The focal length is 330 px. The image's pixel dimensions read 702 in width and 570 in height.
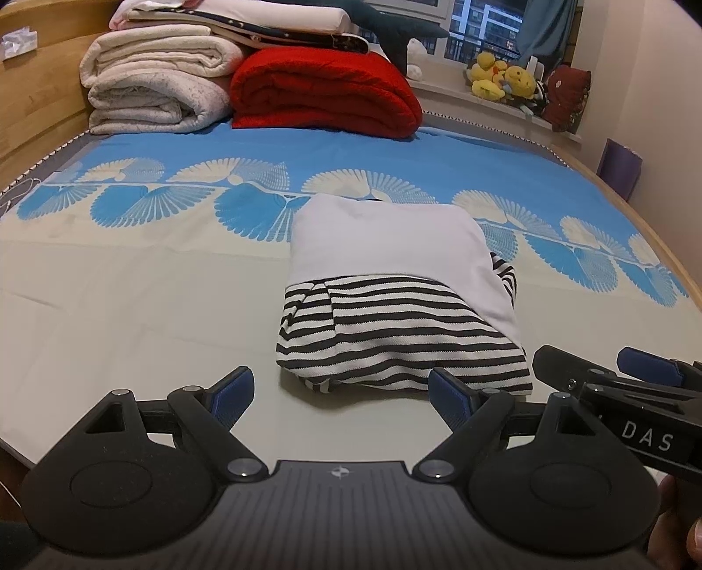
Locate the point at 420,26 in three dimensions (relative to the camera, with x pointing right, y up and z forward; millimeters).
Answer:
(243, 847, 744)

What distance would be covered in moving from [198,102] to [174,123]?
0.365 ft

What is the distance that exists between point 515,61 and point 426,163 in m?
1.48

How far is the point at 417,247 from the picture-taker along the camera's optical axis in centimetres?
36.3

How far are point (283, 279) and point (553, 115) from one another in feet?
5.28

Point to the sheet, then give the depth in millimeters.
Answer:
[175,206], 506 millimeters

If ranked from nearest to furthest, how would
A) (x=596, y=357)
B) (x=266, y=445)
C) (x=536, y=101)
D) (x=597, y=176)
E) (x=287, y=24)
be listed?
1. (x=266, y=445)
2. (x=596, y=357)
3. (x=287, y=24)
4. (x=597, y=176)
5. (x=536, y=101)

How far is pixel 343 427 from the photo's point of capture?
26.7 centimetres

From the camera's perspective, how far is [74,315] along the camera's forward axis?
1.012 ft

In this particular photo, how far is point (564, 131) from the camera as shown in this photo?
118.5 centimetres

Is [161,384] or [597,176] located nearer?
[161,384]

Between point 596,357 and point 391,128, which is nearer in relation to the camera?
point 596,357

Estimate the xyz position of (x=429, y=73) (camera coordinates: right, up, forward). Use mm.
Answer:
(478, 1230, 1458)

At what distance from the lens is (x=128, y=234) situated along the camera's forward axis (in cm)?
43.7

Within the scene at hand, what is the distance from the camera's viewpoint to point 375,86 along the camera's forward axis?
2.521 ft

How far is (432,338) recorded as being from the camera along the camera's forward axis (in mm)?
285

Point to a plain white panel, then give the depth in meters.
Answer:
(385, 241), 0.364 meters

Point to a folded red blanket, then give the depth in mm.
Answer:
(324,91), 780 mm

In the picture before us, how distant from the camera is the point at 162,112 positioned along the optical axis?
76.6cm

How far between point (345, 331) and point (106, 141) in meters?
1.04

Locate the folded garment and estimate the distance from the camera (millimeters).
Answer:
[394,307], 294 millimeters
